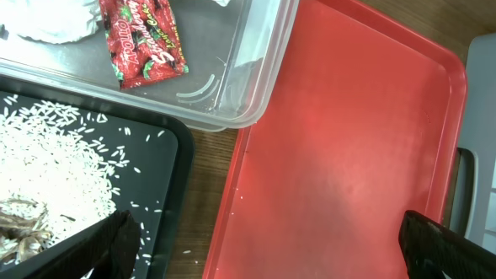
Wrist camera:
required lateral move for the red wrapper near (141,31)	left
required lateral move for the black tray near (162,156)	left
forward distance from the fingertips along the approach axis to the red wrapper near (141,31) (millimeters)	156
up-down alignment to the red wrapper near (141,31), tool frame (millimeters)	46 up
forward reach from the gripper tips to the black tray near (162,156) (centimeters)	13
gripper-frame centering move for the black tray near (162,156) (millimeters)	94 left and 55 down
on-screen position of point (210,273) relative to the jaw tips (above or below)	below
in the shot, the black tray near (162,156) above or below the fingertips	above
